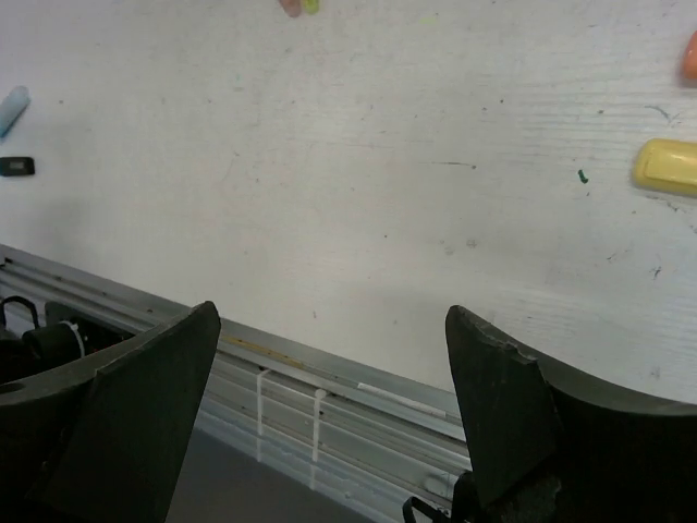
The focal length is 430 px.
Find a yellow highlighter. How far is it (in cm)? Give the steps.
Position in the image: (667, 162)
Edge pixels: (663, 190), (670, 140)
Apparent size = √((670 - 663)² + (190 - 140)²) = 50 px
Physical size ≈ 2.5 cm
Distance = focal length · physical size / apparent size = 430 · 2.5 / 50 = 21.5 cm
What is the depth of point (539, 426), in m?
0.08
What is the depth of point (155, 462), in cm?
10.4
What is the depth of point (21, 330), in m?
0.68
